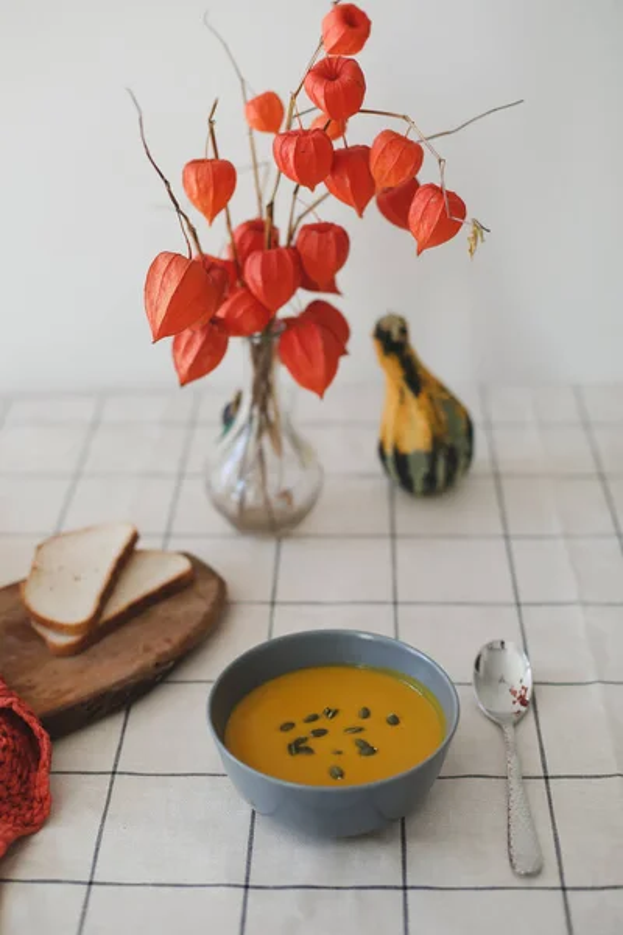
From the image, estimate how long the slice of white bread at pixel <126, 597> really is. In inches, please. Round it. 4
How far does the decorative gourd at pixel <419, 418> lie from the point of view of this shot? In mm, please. 1206
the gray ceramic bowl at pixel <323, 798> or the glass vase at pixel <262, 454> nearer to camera gray ceramic bowl
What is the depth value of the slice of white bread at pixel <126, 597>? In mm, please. 1107
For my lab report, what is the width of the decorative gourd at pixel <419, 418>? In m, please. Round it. 0.06
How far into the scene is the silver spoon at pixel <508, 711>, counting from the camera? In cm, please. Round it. 104
